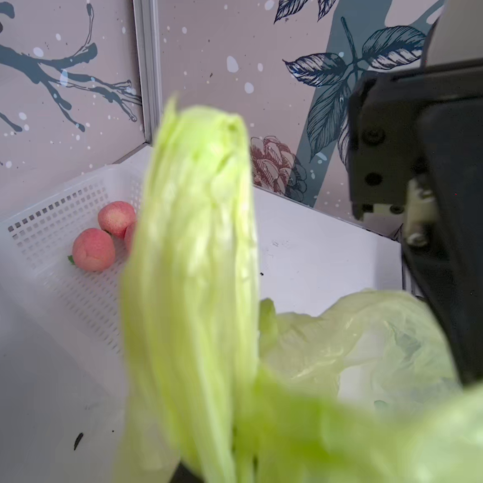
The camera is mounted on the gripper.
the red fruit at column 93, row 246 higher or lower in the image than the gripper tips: Higher.
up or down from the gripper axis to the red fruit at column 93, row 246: Down.
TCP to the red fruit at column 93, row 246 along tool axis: 0.324m.
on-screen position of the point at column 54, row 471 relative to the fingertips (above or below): Below.
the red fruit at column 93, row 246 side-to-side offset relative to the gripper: 0.224m left.
